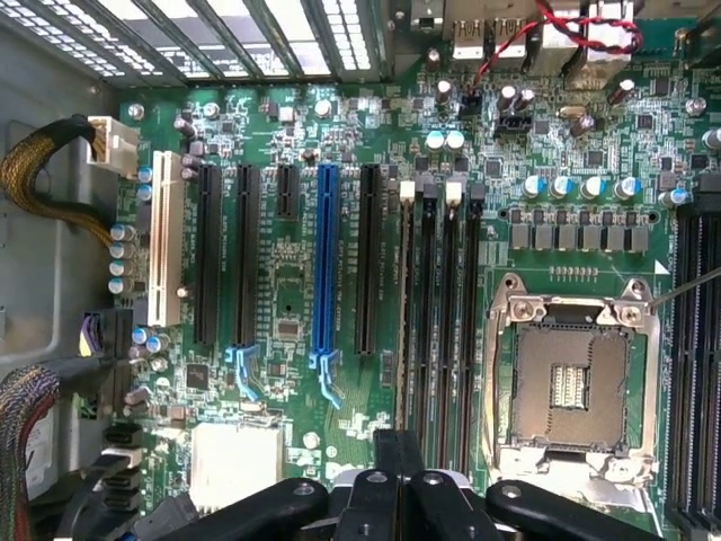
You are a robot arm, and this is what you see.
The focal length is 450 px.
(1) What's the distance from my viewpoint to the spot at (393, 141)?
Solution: Somewhere near 21.6 centimeters.
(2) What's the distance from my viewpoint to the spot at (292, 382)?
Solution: Somewhere near 22.2 centimeters.
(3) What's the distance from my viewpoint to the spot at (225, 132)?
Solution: Somewhere near 22.7 centimeters.
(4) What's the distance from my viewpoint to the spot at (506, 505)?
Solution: Somewhere near 8.8 centimeters.
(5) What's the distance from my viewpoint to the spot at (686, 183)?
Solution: Somewhere near 19.9 centimeters.
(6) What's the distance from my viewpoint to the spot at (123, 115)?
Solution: Somewhere near 23.3 centimeters.
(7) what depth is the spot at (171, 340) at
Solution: 23.1 centimeters from the camera.
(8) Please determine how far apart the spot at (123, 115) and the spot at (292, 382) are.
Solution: Around 16.7 centimeters.
